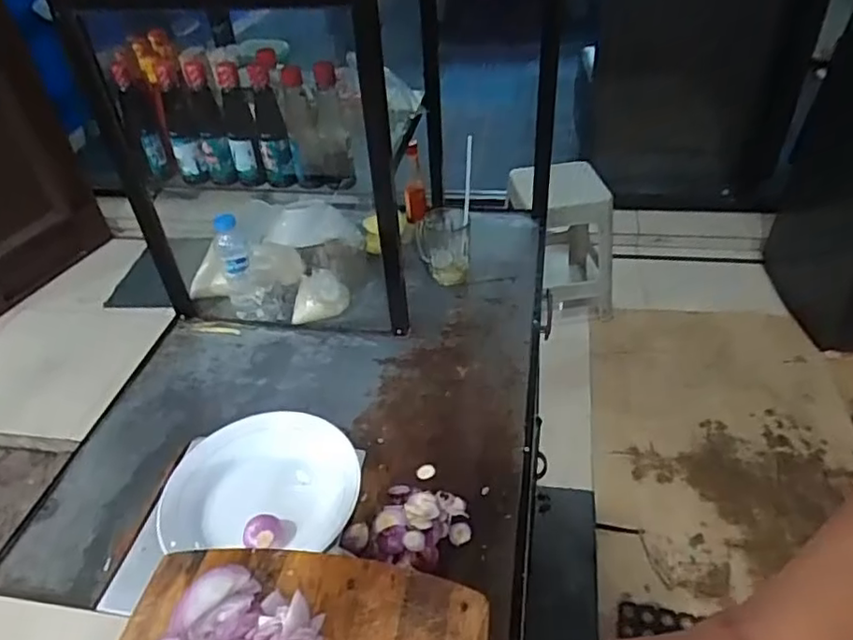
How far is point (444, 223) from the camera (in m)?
1.026
